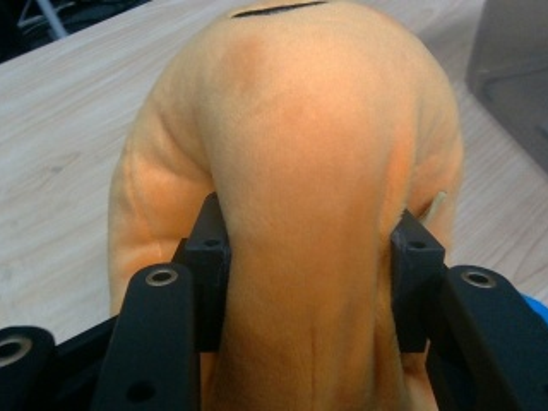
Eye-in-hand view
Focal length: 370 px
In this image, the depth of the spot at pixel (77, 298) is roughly 22.5 centimetres.
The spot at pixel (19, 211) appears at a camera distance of 27.1 centimetres.
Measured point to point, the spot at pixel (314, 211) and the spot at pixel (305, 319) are 2.3 centimetres apart.
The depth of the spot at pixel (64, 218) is 26.3 centimetres.
